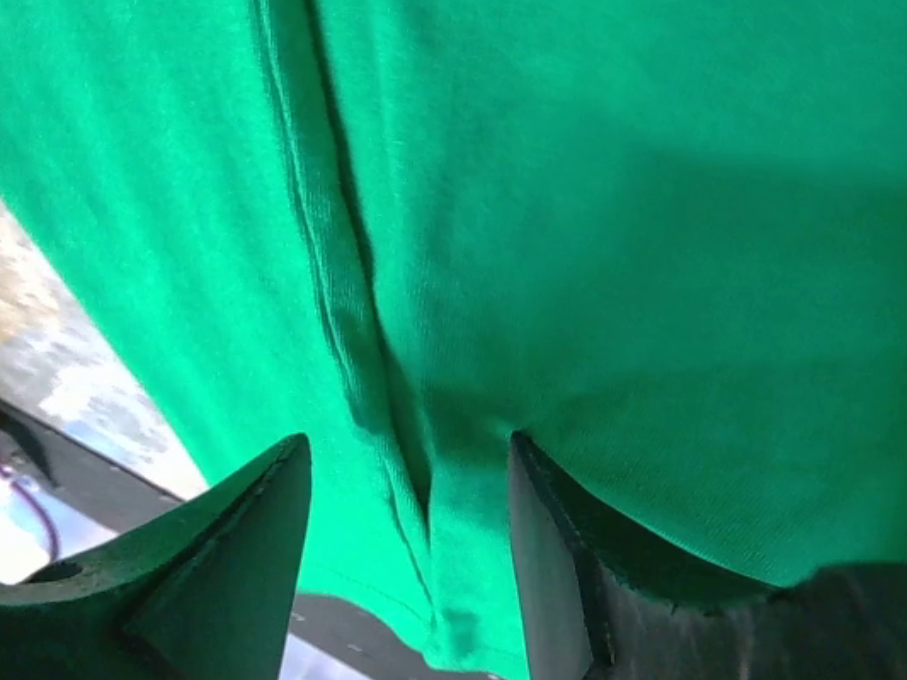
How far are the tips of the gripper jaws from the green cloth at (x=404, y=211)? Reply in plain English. The green cloth at (x=404, y=211) lies roughly 5.6 centimetres from the fingertips.
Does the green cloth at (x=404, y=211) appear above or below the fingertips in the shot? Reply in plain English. The green cloth at (x=404, y=211) appears above the fingertips in the shot.
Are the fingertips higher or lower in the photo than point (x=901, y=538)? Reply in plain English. In the photo, the fingertips appear higher than point (x=901, y=538).
